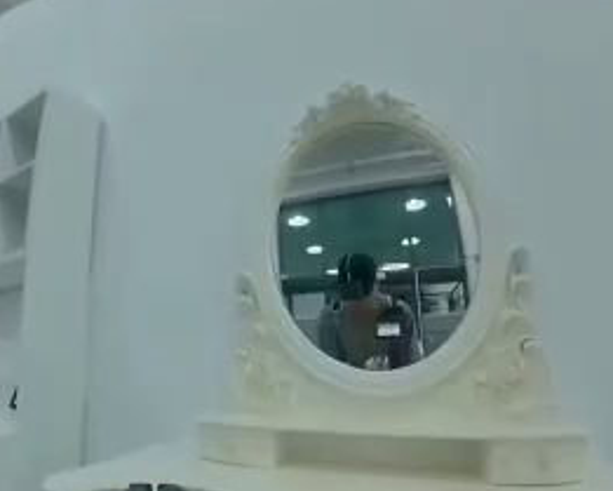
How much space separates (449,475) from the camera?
0.605 meters

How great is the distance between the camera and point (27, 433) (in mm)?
638

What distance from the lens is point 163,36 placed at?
1251mm

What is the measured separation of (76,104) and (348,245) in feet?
3.419

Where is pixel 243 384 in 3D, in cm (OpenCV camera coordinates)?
(-13.1, 31.6, 77.4)

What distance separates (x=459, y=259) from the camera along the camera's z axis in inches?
32.38

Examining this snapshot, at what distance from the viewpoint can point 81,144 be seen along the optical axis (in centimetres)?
106.8

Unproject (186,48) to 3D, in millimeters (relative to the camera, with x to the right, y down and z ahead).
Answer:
(-372, -727, 1191)

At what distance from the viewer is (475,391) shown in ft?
2.273

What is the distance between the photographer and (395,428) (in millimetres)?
626

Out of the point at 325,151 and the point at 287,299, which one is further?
the point at 325,151

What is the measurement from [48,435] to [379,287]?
0.958m

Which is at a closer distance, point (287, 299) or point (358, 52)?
point (287, 299)

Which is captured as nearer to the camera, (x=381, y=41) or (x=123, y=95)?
(x=381, y=41)

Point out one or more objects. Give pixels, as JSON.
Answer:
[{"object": "oval mirror", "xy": [374, 264]}]

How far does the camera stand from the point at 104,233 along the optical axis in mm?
1034

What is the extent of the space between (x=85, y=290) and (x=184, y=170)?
498 millimetres

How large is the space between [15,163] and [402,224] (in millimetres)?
1288
